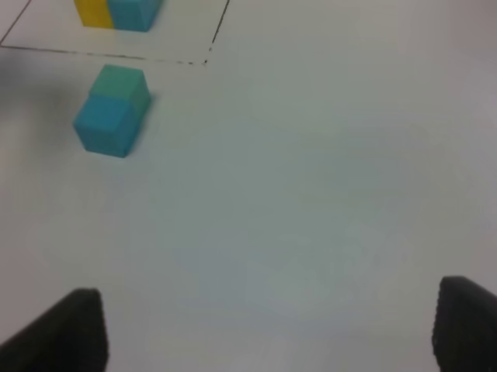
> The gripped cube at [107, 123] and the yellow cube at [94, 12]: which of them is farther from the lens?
yellow cube
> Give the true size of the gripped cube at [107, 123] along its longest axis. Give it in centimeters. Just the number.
8.5
